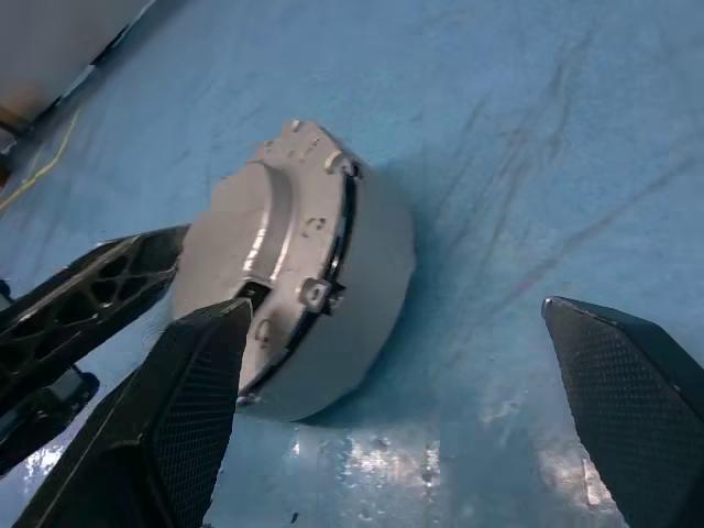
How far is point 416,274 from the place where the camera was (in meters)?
0.144

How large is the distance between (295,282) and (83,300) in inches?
3.06

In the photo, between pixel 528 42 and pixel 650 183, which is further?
pixel 528 42

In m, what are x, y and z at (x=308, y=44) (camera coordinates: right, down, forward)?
(-0.022, -0.131, 0.258)

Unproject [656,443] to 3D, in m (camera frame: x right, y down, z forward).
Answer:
(0.047, 0.027, 0.066)

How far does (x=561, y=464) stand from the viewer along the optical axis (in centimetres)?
9.8

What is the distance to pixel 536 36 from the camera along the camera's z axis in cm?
15.1

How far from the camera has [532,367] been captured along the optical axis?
110 mm

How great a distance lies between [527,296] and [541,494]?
48mm

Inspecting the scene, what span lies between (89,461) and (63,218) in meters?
0.505

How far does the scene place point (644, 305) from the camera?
0.100 m

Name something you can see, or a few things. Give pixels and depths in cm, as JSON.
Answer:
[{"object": "housing", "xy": [369, 286], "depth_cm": 12.0}]

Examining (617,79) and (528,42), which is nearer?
(617,79)

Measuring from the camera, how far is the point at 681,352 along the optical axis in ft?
0.226

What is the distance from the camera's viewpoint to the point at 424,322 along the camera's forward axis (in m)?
0.135

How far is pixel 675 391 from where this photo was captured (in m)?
0.062

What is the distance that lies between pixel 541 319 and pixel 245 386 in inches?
3.12

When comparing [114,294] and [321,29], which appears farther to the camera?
[321,29]
